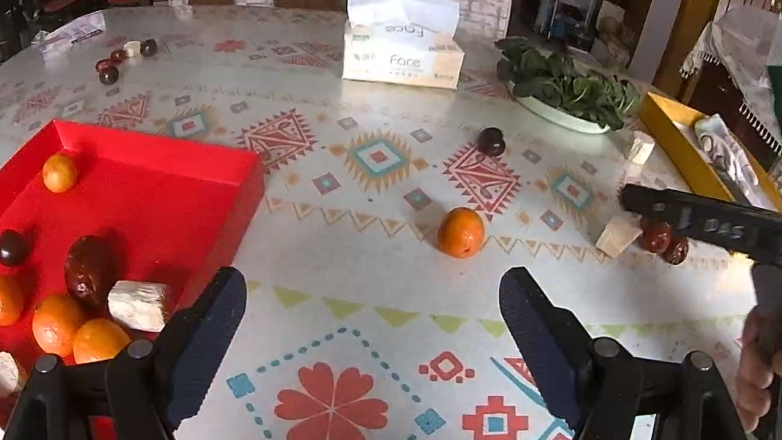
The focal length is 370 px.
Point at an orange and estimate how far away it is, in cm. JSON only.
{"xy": [463, 227], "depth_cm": 21.4}
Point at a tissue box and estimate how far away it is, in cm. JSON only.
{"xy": [383, 60], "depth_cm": 38.9}
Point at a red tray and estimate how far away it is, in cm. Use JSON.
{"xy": [173, 206], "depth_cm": 23.0}
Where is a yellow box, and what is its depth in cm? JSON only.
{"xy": [660, 114], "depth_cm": 40.5}
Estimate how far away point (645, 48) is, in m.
2.29
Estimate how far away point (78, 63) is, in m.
0.41
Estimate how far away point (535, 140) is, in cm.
35.9
